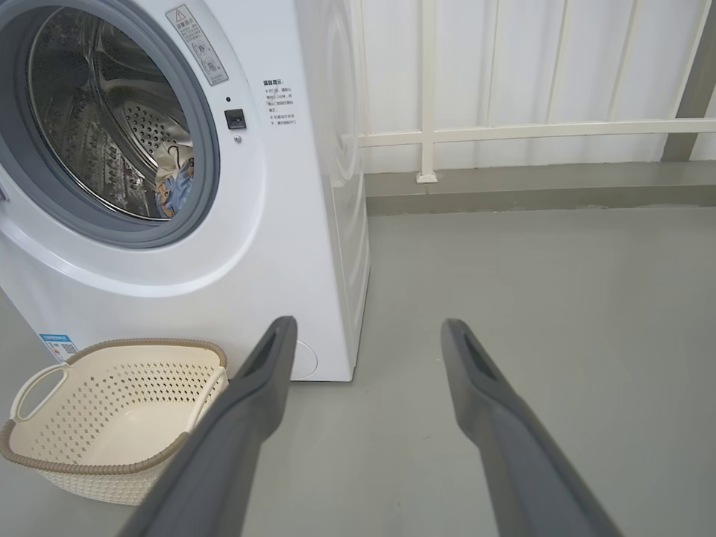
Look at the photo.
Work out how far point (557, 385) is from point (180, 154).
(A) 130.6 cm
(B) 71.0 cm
B
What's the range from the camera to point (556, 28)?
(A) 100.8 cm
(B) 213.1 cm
A
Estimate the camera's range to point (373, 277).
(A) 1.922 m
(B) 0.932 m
B
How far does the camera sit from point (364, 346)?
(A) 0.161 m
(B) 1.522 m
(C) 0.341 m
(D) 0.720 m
D
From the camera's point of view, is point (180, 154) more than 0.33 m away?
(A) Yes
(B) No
A
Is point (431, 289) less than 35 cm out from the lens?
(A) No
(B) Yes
A
